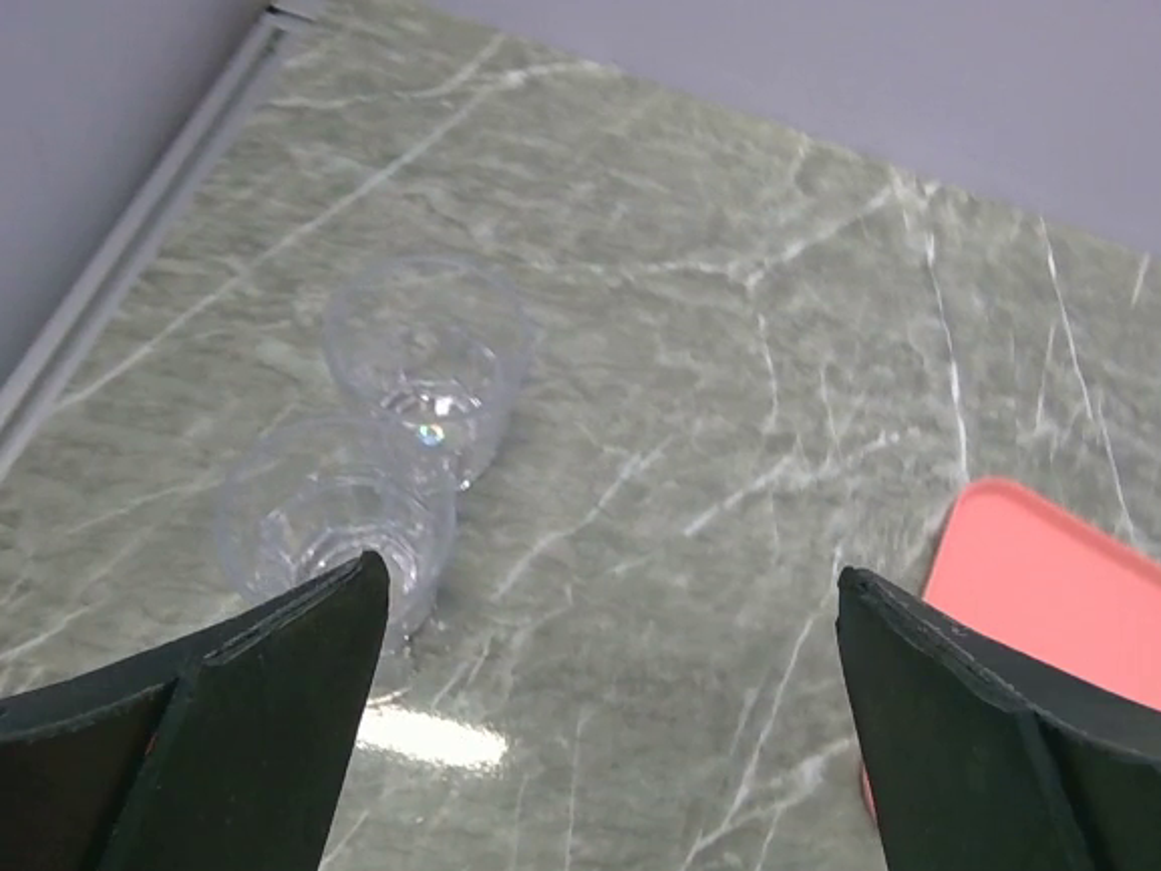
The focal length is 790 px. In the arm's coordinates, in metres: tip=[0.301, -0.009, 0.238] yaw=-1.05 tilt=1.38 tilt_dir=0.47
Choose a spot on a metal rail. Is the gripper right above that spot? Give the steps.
Metal rail: at (141, 232)
Going straight down, the gripper lands at: (507, 765)
Offset right in the image ≈ -0.226 m
Offset up in the image ≈ 0.270 m
Image right, in the arm's axes = (cos(yaw), sin(yaw)) = (cos(-1.05), sin(-1.05)) = (0.498, -0.867)
Image up, in the arm's axes = (-sin(yaw), cos(yaw)) = (0.867, 0.498)
Move = offset right × image right + offset up × image up = -0.226 × (0.498, -0.867) + 0.270 × (0.867, 0.498) = (0.122, 0.330) m
Goal = tip + move = (0.301, -0.009) + (0.122, 0.330) = (0.423, 0.321) m
Length of the move = √(0.122² + 0.330²) = 0.352 m
Lined up (within 0.02 m)? 0.352 ≥ 0.02, so no
